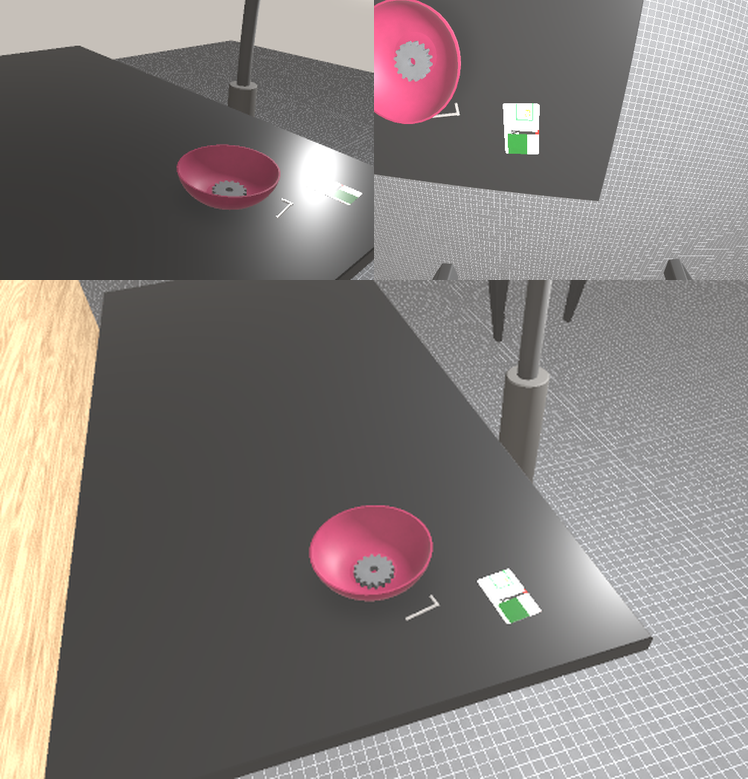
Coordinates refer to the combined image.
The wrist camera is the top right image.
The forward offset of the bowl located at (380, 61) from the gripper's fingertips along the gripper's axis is 33.1 centimeters.
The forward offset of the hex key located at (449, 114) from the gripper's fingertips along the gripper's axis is 33.7 centimeters.
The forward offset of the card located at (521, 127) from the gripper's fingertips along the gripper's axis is 33.8 centimeters.
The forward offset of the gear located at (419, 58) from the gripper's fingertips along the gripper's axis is 32.7 centimeters.
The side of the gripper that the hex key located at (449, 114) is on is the left.
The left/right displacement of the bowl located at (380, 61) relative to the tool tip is 26.6 centimeters to the left.
